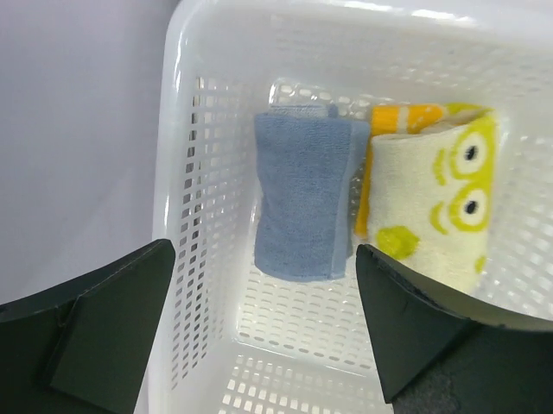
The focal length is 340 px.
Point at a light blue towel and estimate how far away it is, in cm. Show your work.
Location: (302, 194)
Opposite edges: (311, 106), (311, 280)
Apparent size = 280 - 106 = 174 px
Physical size: about 12.6 cm
Depth = focal length * physical size / apparent size = 340 * 12.6 / 174 = 24.6 cm
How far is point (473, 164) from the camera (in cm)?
20.5
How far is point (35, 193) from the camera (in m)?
0.35
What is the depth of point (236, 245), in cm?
32.0
